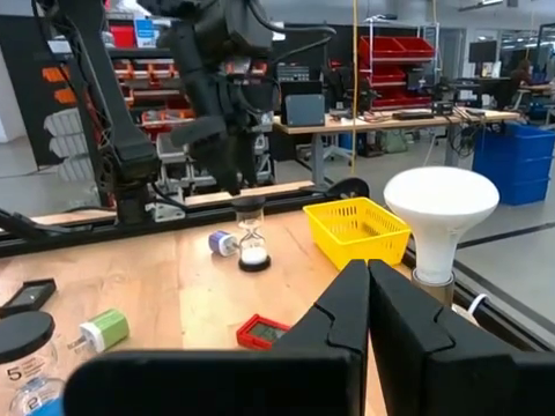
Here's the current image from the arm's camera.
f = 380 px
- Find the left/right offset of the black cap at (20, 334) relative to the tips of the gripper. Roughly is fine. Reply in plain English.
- 0.22m left.
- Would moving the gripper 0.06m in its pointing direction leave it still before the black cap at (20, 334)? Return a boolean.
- True
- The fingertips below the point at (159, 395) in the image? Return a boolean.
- False.
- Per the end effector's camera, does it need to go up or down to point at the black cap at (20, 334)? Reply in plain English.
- Move down in the image.
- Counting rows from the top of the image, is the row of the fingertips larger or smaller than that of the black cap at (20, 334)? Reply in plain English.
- The row number is smaller for the fingertips.
